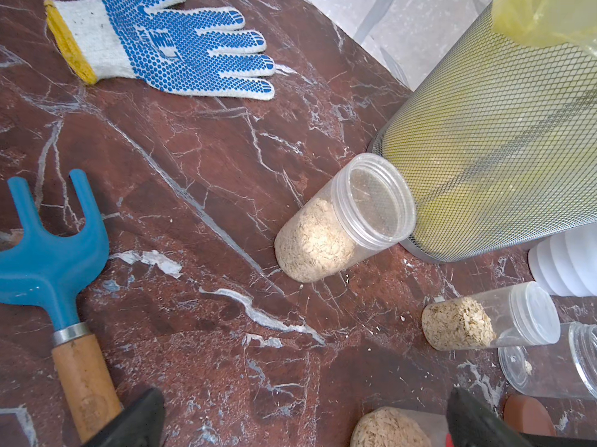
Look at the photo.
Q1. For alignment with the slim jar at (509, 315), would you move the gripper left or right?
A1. right

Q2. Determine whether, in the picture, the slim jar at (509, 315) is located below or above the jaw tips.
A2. above

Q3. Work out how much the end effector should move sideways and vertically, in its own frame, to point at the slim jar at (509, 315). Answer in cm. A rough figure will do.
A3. right: 19; down: 9

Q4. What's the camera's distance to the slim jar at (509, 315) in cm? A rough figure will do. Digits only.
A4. 26

